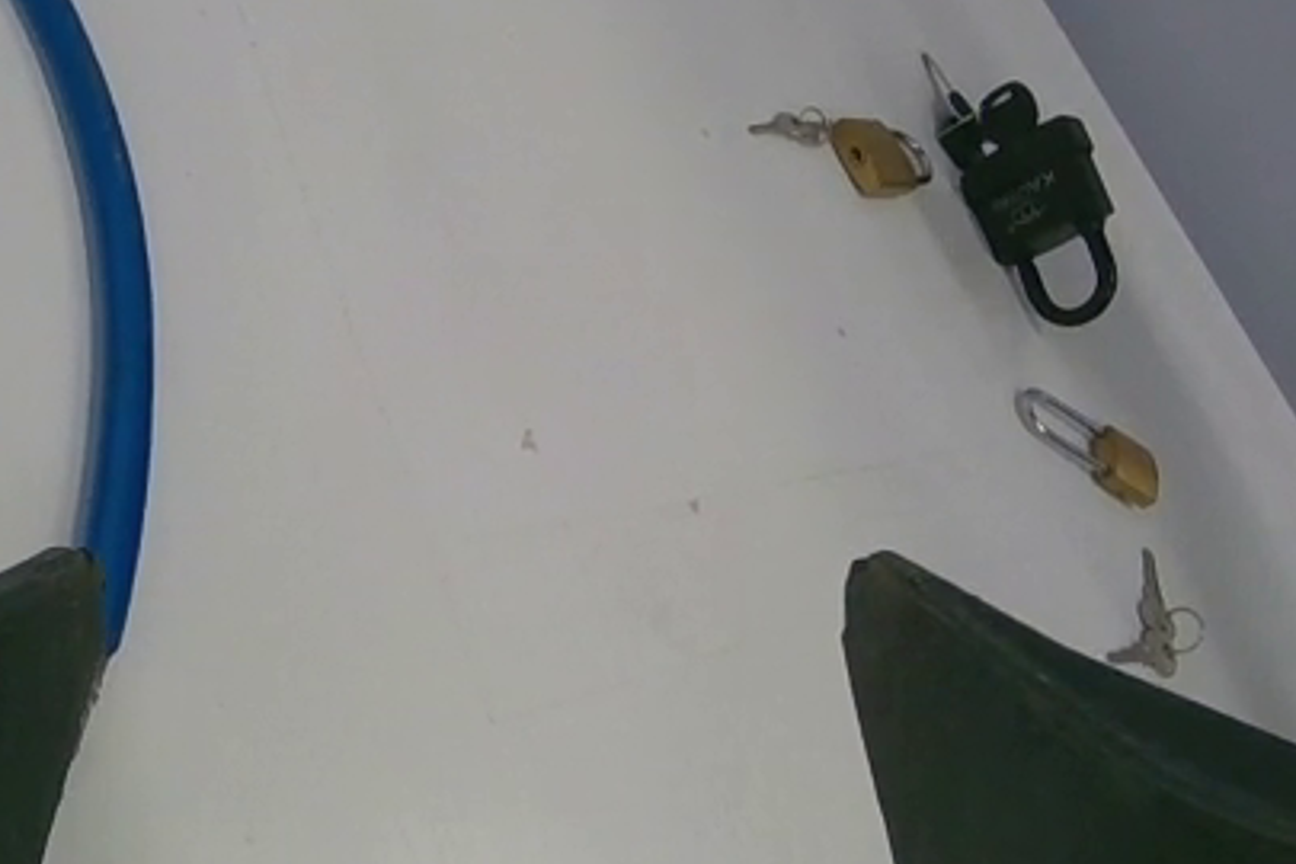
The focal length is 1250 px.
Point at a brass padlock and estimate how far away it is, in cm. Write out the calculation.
Position in the image: (1105, 452)
Edges: (1027, 391), (1157, 495)
Size in the image = √((1157 - 1027)² + (495 - 391)²) = 166 px
Real size ≈ 7.2 cm
Distance from the camera = focal length · real size / size in the image = 1250 · 7.2 / 166 = 54.2 cm
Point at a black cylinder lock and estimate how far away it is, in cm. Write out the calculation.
Position in the image: (1035, 190)
Edges: (972, 204), (1089, 160)
Size in the image = √((1089 - 972)² + (204 - 160)²) = 125 px
Real size ≈ 5.3 cm
Distance from the camera = focal length · real size / size in the image = 1250 · 5.3 / 125 = 53.0 cm
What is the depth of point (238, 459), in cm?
31.0
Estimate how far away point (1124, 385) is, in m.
0.587
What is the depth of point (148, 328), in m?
0.303
